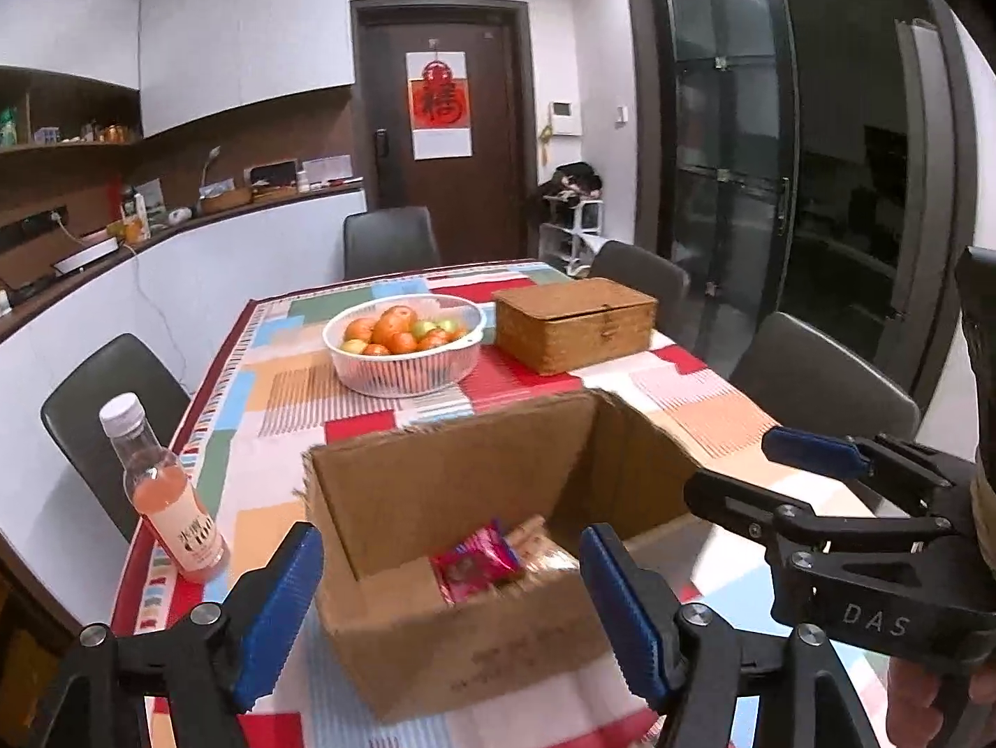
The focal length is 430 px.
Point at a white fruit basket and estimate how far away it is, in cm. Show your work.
Location: (419, 372)
Opposite edges: (330, 354), (482, 337)
Apparent size = √((482 − 330)² + (354 − 337)²) = 153 px
True size ≈ 21.8 cm
Distance from the camera = focal length × true size ÷ apparent size = 430 × 21.8 ÷ 153 = 61.3 cm
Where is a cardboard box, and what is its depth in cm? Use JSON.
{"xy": [392, 498], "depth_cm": 31.9}
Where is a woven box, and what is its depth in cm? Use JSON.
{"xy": [559, 328], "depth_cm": 60.2}
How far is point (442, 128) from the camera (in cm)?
203.5
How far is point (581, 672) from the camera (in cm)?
27.6
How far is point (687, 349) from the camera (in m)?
1.813
